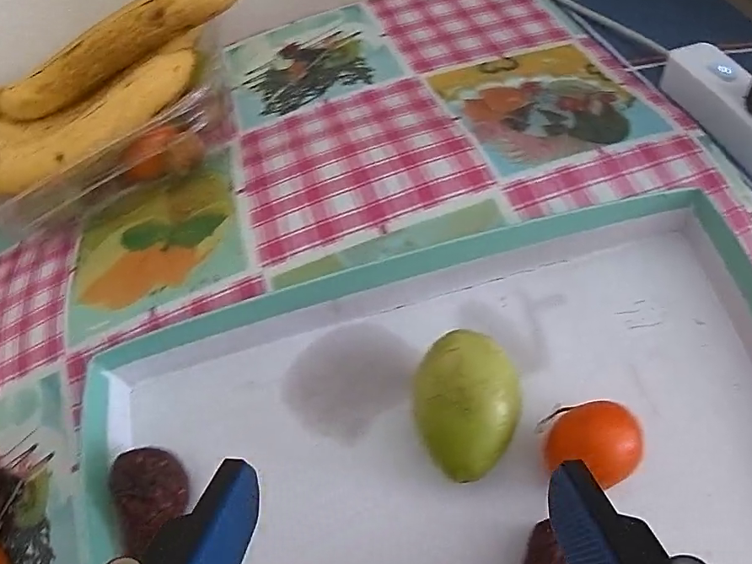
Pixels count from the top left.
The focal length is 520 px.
Q1. In the picture, would the green fruit seen at (465, 388) be moved right or left to get to the orange seen at (601, 433)?
[1] left
[2] right
A1. [2]

Q2. Find the green fruit seen at (465, 388) in the image. Is the dark brown fruit seen at (147, 479) to the right or left of it?
[1] left
[2] right
A2. [1]

Q3. To drag the green fruit seen at (465, 388) across to the dark brown fruit seen at (147, 479), does it go up or down in the image?
[1] down
[2] up
A3. [1]

Q4. From this view, does the green fruit seen at (465, 388) appear narrower than 2 cm?
[1] Yes
[2] No
A4. [2]

